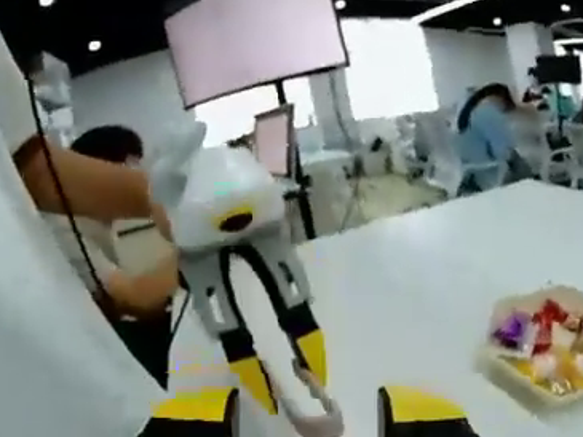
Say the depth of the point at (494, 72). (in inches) roughly 198.3 inches
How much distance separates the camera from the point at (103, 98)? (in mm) roughly 3767 millimeters
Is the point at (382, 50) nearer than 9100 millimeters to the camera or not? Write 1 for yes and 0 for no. 1
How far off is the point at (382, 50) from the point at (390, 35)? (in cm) roughly 32.6 centimeters
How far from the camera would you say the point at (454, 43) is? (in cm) roughly 487.8 centimeters
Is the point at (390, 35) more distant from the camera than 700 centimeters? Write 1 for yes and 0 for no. 0
